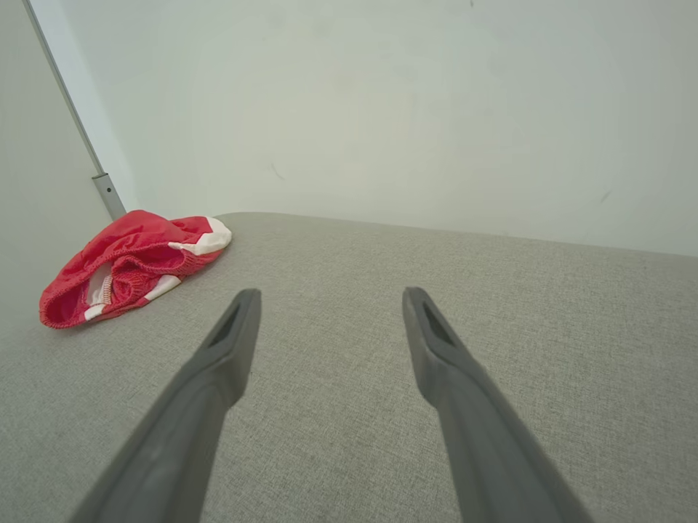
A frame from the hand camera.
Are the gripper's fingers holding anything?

No, there is nothing between them.

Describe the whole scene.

A grey, fabric-like surface stretches back to a plain pale wall, with another pale panel on the left. A bunched-up red cloth item with white trim rests at the left side. Two grey gripper fingers extend from the bottom edge, open and holding nothing.

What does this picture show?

A crumpled red and white piece of fabric lies on a grey surface, with two dark gripper fingers reaching in from the bottom of the view.

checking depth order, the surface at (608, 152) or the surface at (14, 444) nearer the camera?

The surface at (14, 444) is closest.

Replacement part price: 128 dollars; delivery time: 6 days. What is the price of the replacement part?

128 dollars

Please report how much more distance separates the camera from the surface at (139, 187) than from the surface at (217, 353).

Roughly 925 mm.

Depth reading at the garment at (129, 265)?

That's 364 mm.

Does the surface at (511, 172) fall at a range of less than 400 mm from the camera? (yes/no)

No.

